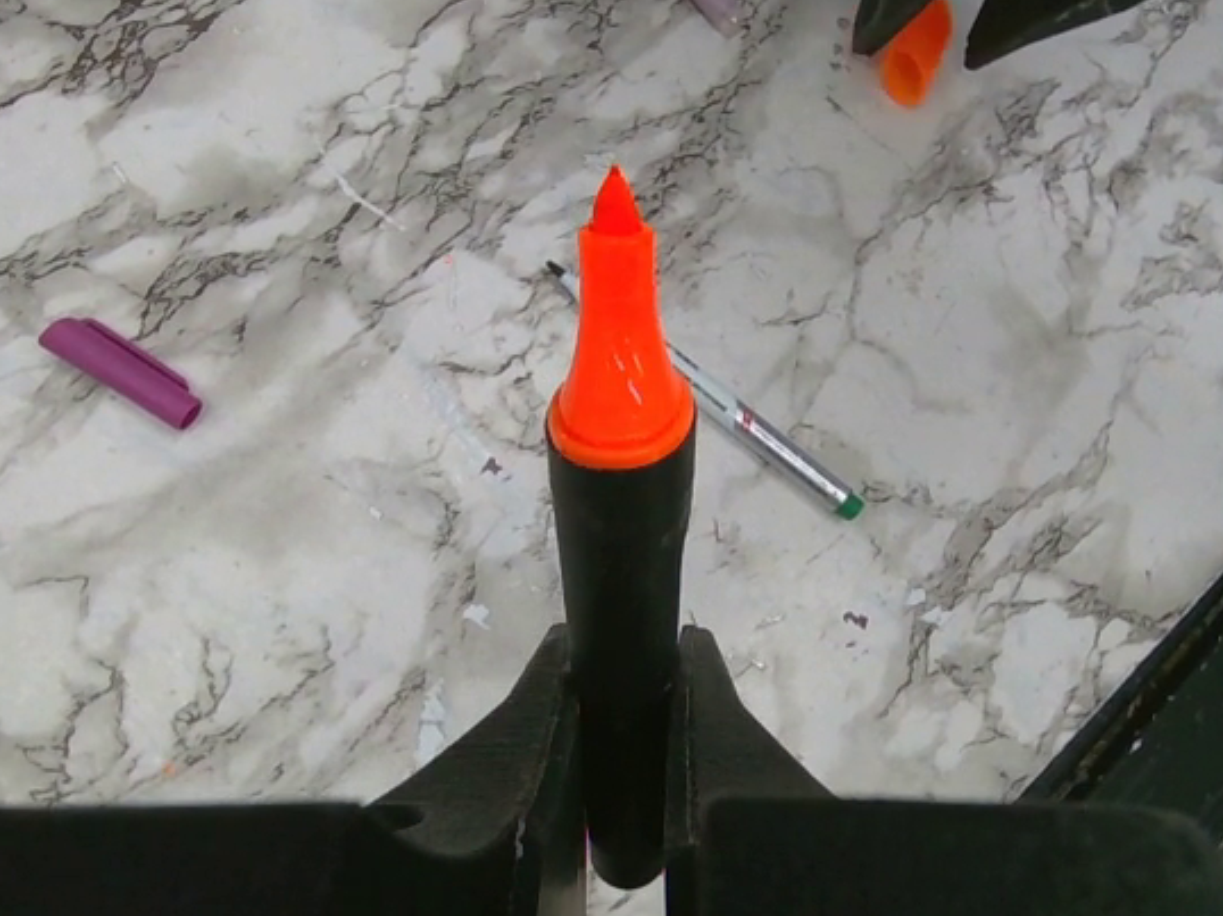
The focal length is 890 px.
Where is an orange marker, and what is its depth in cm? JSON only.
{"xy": [621, 410], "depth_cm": 9.2}
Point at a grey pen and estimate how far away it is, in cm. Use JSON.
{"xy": [719, 403], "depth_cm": 30.4}
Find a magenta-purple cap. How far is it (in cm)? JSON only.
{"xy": [82, 342], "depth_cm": 24.4}
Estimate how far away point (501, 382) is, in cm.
28.9
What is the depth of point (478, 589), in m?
0.279
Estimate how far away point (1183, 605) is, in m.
0.365
